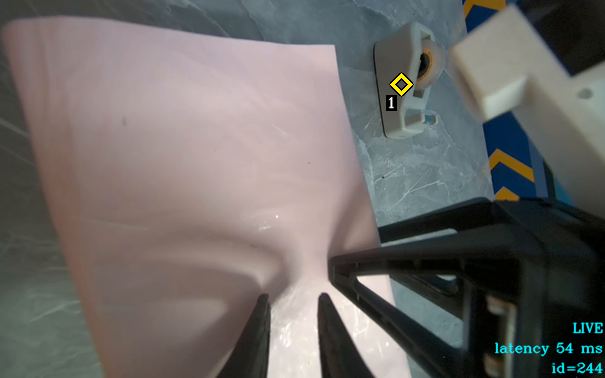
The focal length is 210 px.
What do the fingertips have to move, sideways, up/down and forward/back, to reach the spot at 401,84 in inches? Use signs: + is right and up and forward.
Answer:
(5.1, 3.0, 8.2)
